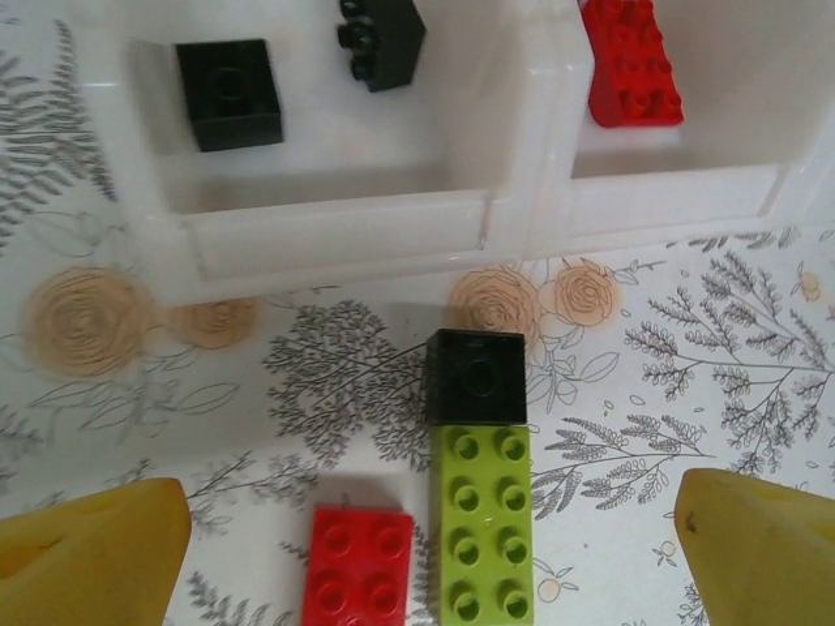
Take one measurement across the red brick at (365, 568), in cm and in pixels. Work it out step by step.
Real size ≈ 3.2 cm
Edges: (307, 563), (410, 573)
Size in pixels = √((410 − 307)² + (573 − 563)²) = 103 px
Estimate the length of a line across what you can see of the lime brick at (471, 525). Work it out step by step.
Real size ≈ 3.3 cm
Edges: (432, 525), (531, 525)
Size in pixels = 531 − 432 = 99 px
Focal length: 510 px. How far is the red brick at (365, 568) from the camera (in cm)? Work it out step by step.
Depth = focal length × real size ÷ size in pixels = 510 × 3.2 ÷ 103 = 15.8 cm
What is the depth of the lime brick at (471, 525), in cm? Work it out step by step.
Depth = focal length × real size ÷ size in pixels = 510 × 3.3 ÷ 99 = 17.0 cm
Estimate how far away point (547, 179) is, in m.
0.161
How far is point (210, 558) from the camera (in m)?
0.165
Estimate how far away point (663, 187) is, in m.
0.182
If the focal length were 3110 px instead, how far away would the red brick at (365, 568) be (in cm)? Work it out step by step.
Depth = focal length × real size ÷ size in pixels = 3110 × 3.2 ÷ 103 = 96.6 cm
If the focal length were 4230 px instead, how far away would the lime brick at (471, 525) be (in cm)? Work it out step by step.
Depth = focal length × real size ÷ size in pixels = 4230 × 3.3 ÷ 99 = 141.0 cm
